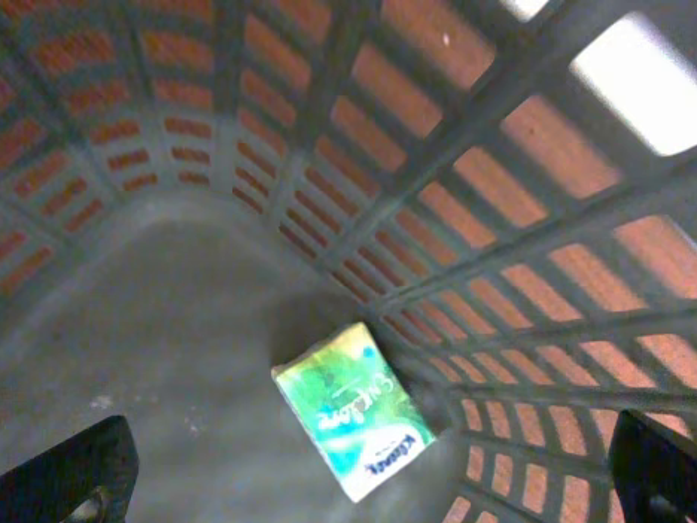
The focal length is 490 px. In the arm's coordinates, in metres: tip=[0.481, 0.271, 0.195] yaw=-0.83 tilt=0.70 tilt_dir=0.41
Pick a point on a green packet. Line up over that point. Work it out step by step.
Green packet: at (352, 413)
Where the gripper would land: (292, 396)
Gap right in the picture ≈ 0.030 m
Gap up in the picture ≈ -0.009 m
Picture right, in the arm's axes = (cos(yaw), sin(yaw)) = (cos(-0.83), sin(-0.83)) = (0.675, -0.738)
Picture up, in the arm's axes = (-sin(yaw), cos(yaw)) = (0.738, 0.675)
Move = gap right × picture right + gap up × picture up = 0.030 × (0.675, -0.738) + (-0.009) × (0.738, 0.675) = (0.014, -0.028) m
Target = tip + move = (0.481, 0.271) + (0.014, -0.028) = (0.495, 0.243) m
Distance to move = √(0.014² + (-0.028)²) = 0.031 m
Lined up before the move (within 0.02 m)? 0.031 ≥ 0.02, so no
